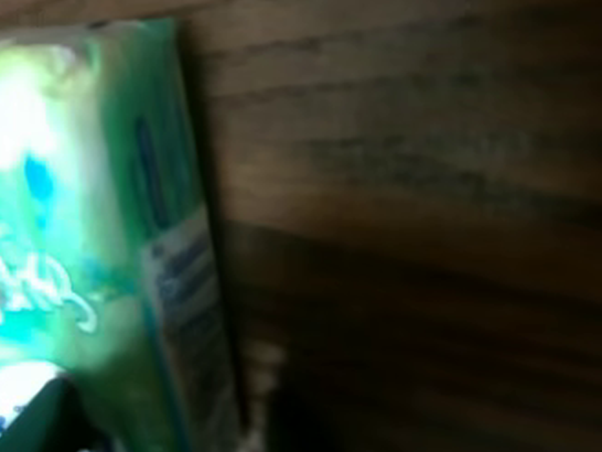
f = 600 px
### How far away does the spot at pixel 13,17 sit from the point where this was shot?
9.6 centimetres.

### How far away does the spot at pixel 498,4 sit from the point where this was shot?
6.9 centimetres.

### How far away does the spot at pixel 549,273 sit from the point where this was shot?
7.6 centimetres.

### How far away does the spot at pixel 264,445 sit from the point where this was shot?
10.3 centimetres.

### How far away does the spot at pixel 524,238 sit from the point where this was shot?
7.6 centimetres.

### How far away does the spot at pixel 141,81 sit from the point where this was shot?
6.9 centimetres.

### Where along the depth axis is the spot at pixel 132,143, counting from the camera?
6.9 centimetres.

